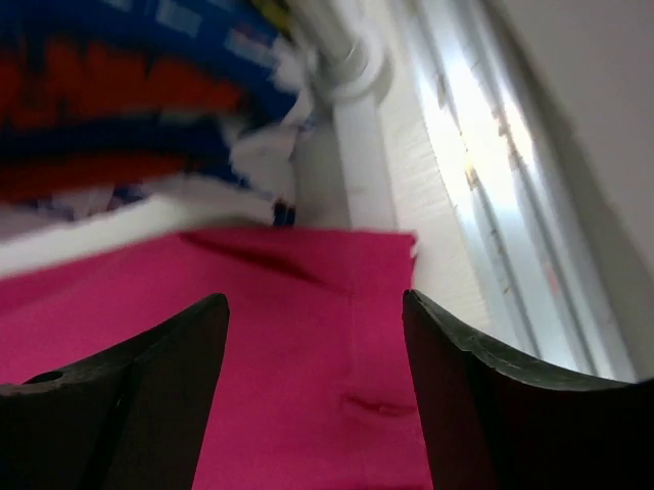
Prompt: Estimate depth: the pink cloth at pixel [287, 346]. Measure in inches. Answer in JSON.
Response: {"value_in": 11}

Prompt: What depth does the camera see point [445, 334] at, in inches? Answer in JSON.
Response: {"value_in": 4}

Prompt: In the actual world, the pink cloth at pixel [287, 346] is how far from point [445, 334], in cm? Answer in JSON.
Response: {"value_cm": 21}

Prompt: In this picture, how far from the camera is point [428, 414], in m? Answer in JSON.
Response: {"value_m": 0.11}

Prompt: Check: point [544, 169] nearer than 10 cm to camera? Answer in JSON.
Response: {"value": false}

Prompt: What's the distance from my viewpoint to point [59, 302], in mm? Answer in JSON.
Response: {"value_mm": 349}

